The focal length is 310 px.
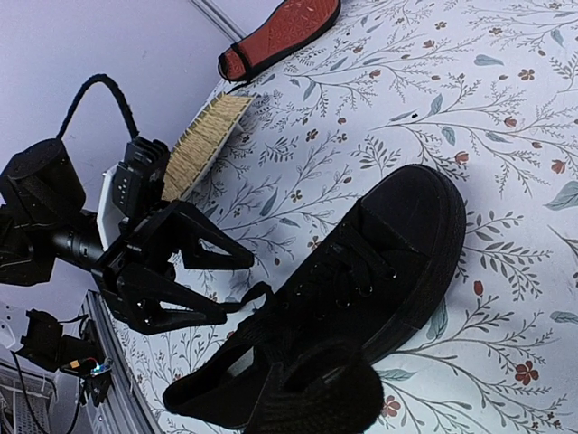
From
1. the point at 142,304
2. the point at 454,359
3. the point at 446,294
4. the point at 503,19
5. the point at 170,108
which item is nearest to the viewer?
the point at 454,359

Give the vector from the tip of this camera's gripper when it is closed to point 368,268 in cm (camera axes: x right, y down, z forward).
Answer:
(4.4, -2.1, 7.9)

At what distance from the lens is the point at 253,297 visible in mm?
257

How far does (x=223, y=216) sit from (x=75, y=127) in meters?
0.449

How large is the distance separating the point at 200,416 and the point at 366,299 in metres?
0.144

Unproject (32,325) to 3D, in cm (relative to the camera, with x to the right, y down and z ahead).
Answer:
(-40.5, 17.2, 34.3)

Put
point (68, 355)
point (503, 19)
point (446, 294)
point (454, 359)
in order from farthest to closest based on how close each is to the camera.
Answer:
point (68, 355) → point (503, 19) → point (446, 294) → point (454, 359)

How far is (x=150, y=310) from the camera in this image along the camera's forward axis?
0.691 ft

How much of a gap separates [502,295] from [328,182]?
0.601 feet

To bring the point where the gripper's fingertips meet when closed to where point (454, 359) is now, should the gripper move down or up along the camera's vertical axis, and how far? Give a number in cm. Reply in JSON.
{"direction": "down", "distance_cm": 3.4}

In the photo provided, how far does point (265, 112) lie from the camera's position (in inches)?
17.10

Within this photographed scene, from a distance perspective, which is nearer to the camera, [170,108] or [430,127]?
[430,127]

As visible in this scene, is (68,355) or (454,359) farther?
(68,355)

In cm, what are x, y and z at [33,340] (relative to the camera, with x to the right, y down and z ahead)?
(-39.5, 19.2, 33.2)

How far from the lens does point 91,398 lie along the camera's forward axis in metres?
0.383

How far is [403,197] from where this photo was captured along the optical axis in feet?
0.586

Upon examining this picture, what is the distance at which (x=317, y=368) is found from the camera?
0.277ft

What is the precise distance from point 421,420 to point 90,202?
0.700m

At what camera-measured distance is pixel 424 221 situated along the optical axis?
164mm

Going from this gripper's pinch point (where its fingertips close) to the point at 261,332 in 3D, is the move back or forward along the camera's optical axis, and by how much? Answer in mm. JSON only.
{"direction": "forward", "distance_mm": 101}

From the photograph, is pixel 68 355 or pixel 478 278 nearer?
pixel 478 278

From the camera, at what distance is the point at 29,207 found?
0.192 metres

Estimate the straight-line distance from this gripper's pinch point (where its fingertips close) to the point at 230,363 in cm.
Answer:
12.4

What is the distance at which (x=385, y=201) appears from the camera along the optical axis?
0.186m

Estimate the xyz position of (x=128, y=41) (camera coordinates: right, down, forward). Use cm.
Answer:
(-36.2, -39.0, 54.9)

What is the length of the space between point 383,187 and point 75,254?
10.34 inches

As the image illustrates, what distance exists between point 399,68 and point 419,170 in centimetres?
18.5
